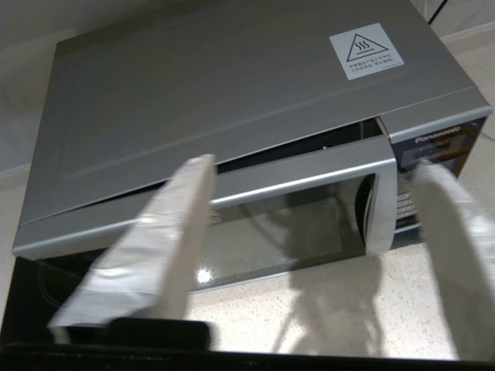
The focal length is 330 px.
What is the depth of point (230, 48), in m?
0.420
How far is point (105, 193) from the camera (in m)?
0.342
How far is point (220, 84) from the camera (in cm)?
38.8
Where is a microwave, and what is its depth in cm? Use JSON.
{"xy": [316, 89], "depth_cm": 34.3}
